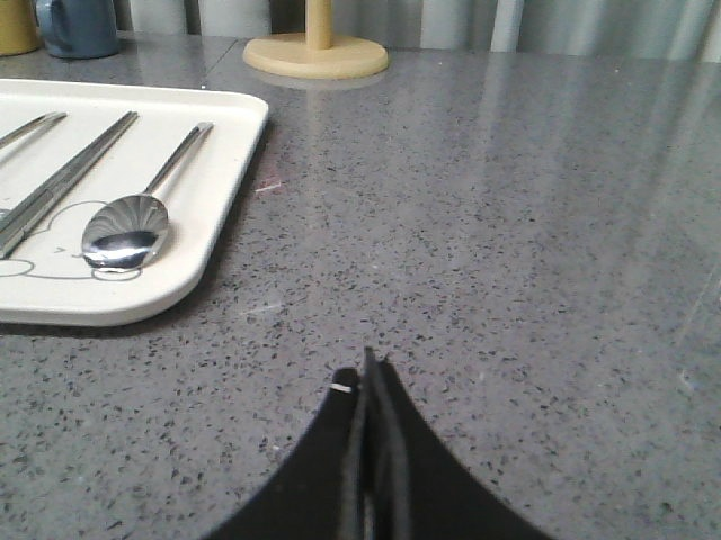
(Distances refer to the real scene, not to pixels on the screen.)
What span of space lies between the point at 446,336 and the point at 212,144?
0.225m

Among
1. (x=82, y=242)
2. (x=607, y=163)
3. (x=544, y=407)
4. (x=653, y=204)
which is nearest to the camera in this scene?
(x=544, y=407)

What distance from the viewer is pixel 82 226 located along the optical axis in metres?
0.274

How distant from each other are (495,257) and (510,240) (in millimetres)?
21

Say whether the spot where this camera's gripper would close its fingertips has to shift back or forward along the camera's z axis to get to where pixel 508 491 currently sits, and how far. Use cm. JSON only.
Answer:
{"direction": "forward", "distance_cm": 4.7}

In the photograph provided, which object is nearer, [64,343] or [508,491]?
[508,491]

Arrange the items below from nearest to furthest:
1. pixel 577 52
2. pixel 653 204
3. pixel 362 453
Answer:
pixel 362 453 < pixel 653 204 < pixel 577 52

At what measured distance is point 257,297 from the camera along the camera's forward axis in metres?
0.235

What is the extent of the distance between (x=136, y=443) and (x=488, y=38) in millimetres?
624

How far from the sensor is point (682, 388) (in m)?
0.202

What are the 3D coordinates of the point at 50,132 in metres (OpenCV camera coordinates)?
(-0.204, -0.083, 0.372)

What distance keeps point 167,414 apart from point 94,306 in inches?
2.07

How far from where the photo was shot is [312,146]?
37.9 cm

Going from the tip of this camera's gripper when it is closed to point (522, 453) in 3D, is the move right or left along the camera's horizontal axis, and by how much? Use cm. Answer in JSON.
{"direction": "right", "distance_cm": 4.9}

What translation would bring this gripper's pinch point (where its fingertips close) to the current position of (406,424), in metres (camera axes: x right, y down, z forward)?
(0.005, -0.006, -0.029)

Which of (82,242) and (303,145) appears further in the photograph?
(303,145)

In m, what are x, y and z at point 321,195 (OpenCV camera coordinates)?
(-0.020, -0.036, 0.319)

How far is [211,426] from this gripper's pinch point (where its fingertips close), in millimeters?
81

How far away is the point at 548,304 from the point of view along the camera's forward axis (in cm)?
24.1

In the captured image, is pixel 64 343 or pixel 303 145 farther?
pixel 303 145

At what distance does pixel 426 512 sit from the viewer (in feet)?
0.215

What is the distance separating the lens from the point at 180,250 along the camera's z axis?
0.260m

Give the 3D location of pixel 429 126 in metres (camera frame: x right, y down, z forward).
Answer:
(0.056, -0.100, 0.426)

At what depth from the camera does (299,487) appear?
7.2 cm

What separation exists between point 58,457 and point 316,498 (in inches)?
5.12

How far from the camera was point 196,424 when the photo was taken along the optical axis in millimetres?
178
